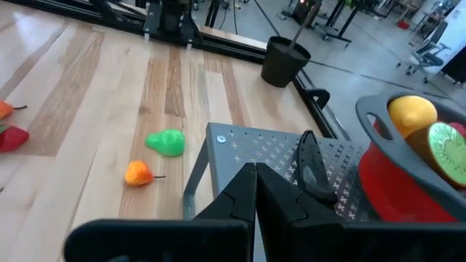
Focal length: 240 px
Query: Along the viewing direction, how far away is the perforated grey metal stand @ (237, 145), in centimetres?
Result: 23 centimetres.
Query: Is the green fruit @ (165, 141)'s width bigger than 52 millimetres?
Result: No.
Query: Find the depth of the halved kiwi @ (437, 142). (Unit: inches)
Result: 7 inches.
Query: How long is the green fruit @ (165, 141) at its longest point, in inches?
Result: 2 inches.
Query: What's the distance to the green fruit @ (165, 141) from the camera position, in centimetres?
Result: 36 centimetres.
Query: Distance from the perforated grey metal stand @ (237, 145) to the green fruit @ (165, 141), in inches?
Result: 7 inches.
